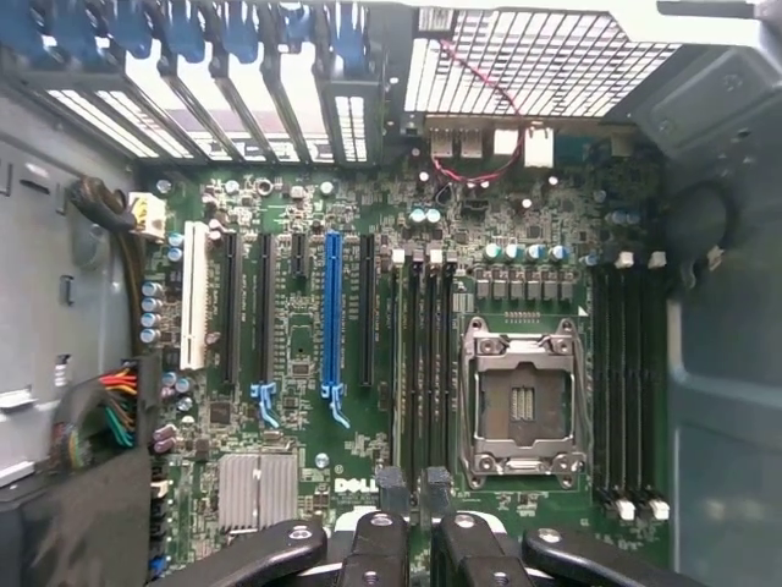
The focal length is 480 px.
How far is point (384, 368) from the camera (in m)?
0.294
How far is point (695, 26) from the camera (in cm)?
16.9
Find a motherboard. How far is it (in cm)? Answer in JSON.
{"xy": [304, 182], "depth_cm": 29.9}
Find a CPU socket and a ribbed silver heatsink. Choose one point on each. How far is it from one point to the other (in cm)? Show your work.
CPU socket: at (521, 399), depth ≈ 29.3 cm
Ribbed silver heatsink: at (258, 489), depth ≈ 28.1 cm
Offset in the image plane ≈ 16.5 cm
Depth offset = 29.3 - 28.1 = 1.2 cm
Straight-line distance = √(offset in the image plane² + depth offset²) = √(16.5² + 1.2²) = 16.5 cm
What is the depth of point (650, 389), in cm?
29.6
